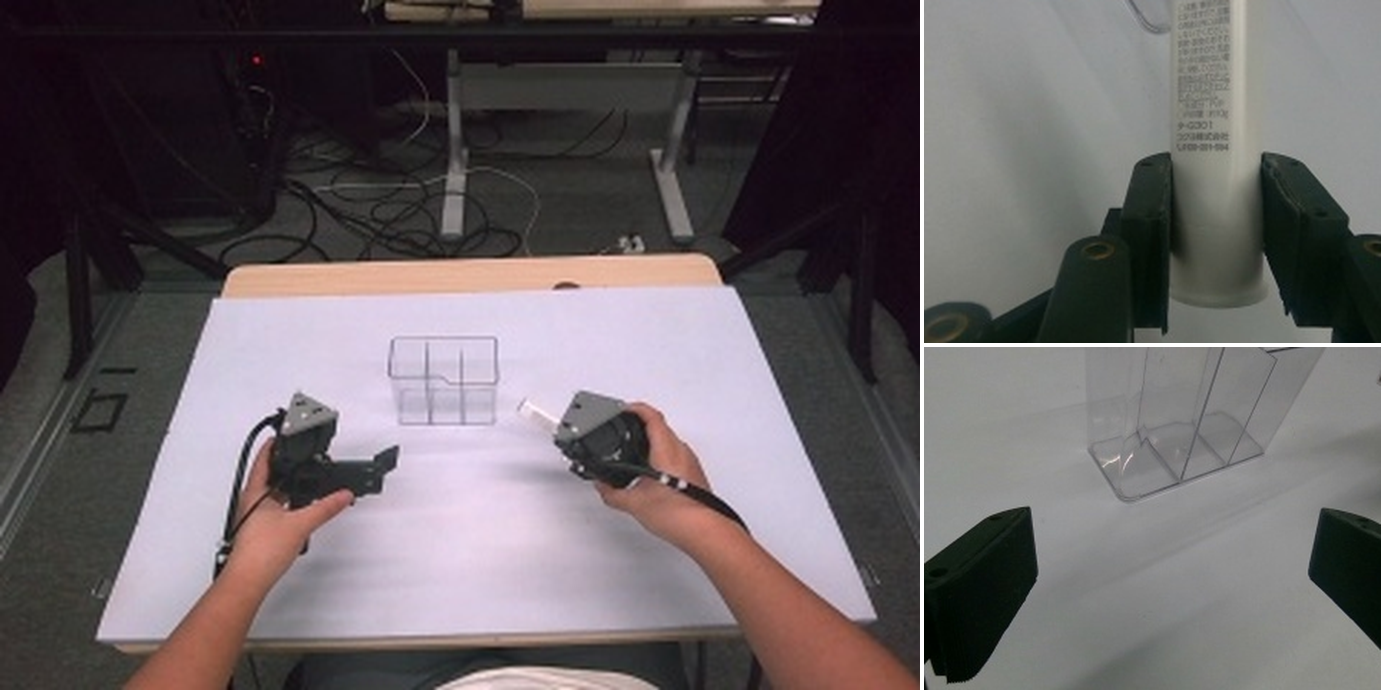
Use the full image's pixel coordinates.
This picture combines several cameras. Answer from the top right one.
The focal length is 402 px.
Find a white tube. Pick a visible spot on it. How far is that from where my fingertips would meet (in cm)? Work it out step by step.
Where the fingertips would meet: pixel (1212, 187), depth ≈ 11.2 cm
White tube: pixel (1210, 117), depth ≈ 8.1 cm
Ahead = object depth - fingertip depth = 8.1 - 11.2 = -3.1 cm
Right of the fingertips ≈ -0.3 cm
Down from the fingertips ≈ -1.6 cm
Total distance = sqrt(ahead^2 + right^2 + down^2) = sqrt((-3.1)^2 + (-0.3)^2 + (-1.6)^2) = 3.5 cm
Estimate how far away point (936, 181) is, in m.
0.13
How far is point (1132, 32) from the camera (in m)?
0.18
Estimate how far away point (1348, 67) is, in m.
0.24
